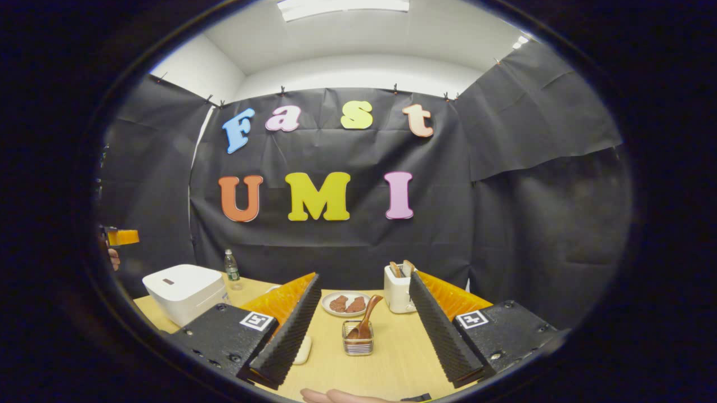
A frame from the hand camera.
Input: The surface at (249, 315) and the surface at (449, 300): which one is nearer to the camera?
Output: Of the surface at (449, 300) and the surface at (249, 315), the one nearer the lens is the surface at (249, 315).
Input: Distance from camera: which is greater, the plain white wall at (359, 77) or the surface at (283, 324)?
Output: Depth comparison of the plain white wall at (359, 77) and the surface at (283, 324): the farther is the plain white wall at (359, 77).
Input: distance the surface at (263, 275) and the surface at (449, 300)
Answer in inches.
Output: The surface at (263, 275) and the surface at (449, 300) sit about 44.8 inches from each other.
